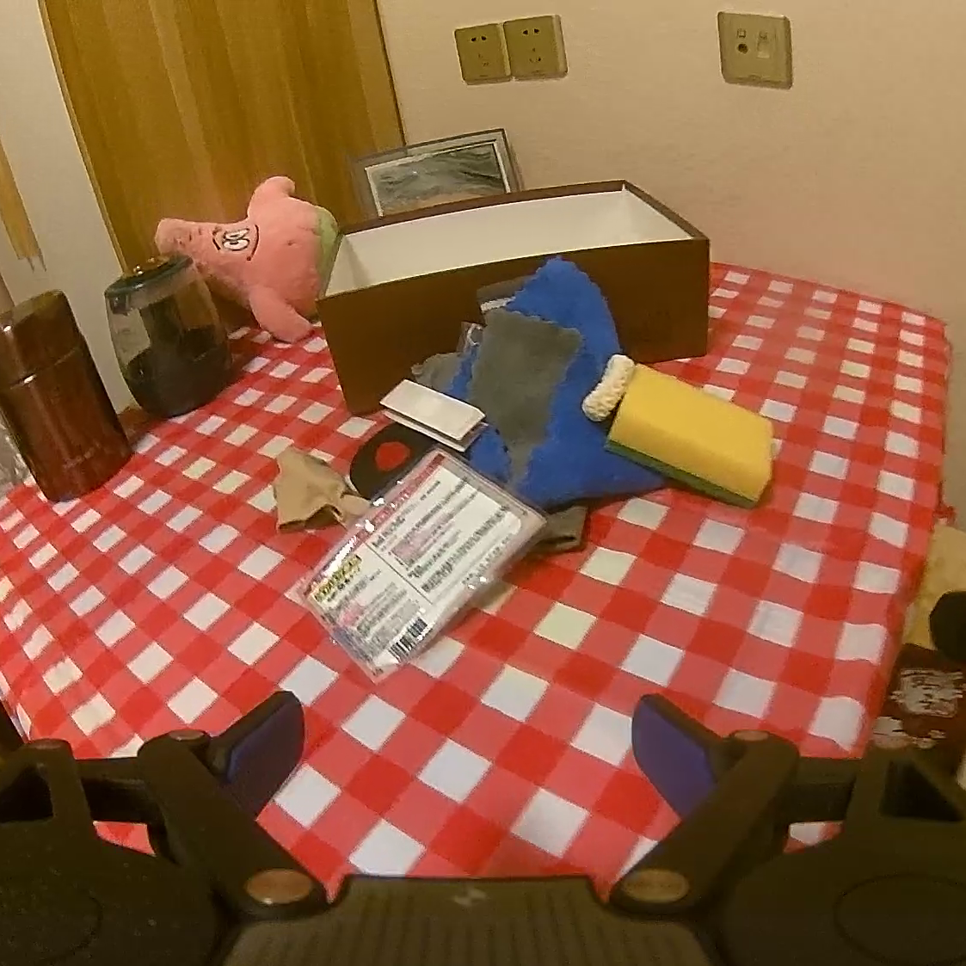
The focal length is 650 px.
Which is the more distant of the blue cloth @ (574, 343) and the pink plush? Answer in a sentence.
As for the blue cloth @ (574, 343) and the pink plush, the farther away is the pink plush.
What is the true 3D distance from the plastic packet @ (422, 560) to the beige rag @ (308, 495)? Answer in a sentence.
The real-world distance between the plastic packet and the beige rag is approximately 11.4 cm.
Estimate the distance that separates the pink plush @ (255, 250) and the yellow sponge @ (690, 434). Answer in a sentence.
The pink plush and the yellow sponge sit about 54.3 cm from each other.
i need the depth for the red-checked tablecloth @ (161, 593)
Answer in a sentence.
The camera sees the red-checked tablecloth at a depth of 44.0 cm.
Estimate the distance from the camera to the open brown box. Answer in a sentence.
From the viewpoint of this photo, the open brown box is 51.4 cm away.
